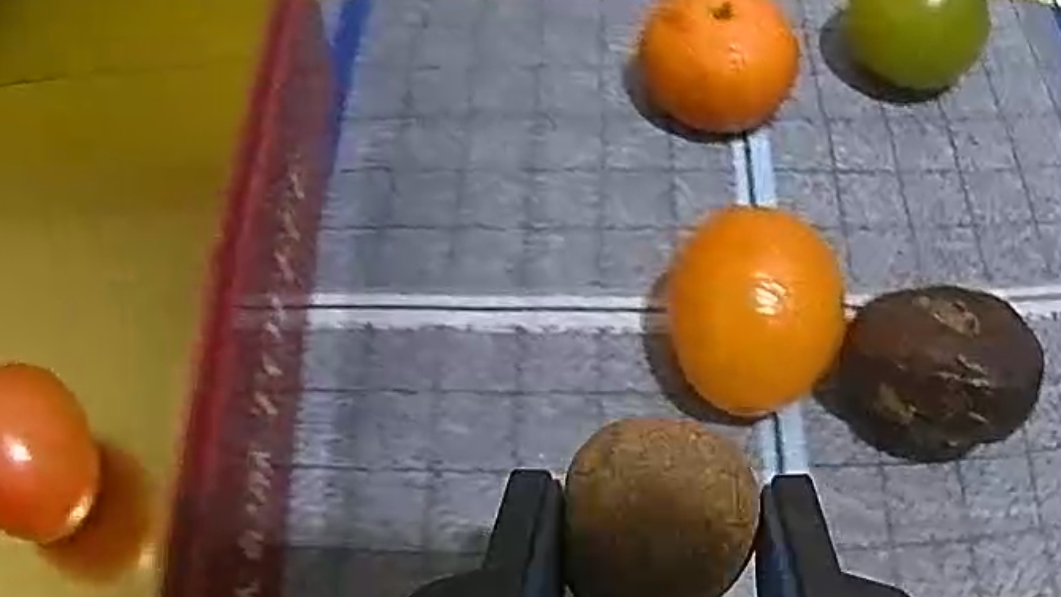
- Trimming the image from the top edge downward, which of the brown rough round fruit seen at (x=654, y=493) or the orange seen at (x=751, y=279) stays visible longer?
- the brown rough round fruit
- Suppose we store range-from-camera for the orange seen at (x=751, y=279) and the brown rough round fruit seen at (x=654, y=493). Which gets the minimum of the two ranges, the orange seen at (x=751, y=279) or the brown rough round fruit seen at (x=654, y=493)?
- the brown rough round fruit
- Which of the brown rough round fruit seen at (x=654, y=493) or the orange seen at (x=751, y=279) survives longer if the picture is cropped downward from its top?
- the brown rough round fruit
